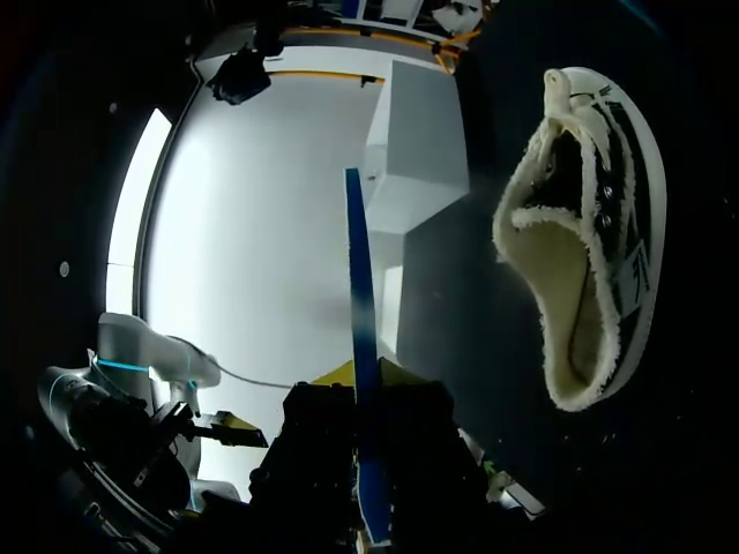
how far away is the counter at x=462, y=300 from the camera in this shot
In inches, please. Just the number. 14.3
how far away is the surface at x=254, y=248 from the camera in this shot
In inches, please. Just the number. 56.9
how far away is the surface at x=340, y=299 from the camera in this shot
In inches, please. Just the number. 60.0
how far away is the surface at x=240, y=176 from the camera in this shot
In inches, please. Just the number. 56.8
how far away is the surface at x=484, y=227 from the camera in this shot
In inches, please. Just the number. 12.5
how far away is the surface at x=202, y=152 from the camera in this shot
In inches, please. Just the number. 55.0
